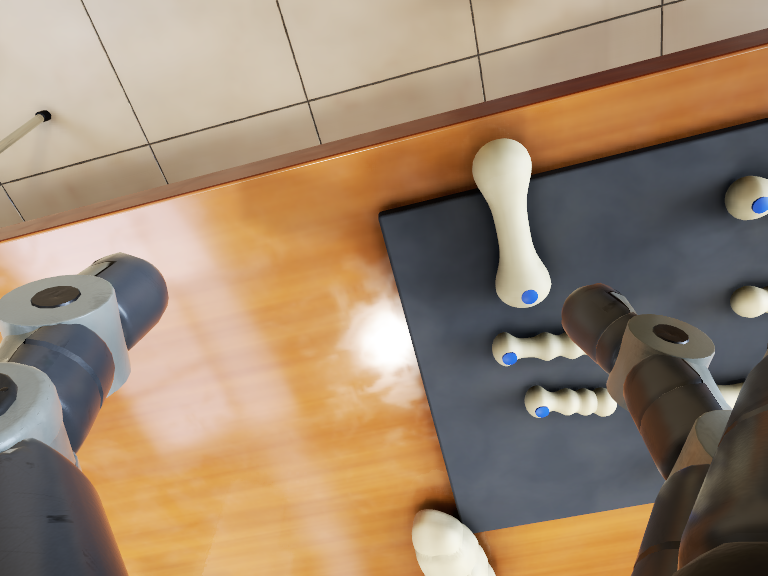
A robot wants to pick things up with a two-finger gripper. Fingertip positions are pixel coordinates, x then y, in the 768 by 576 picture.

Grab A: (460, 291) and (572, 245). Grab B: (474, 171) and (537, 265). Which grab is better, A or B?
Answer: A

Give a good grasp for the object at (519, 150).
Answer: [[470, 230], [547, 210]]

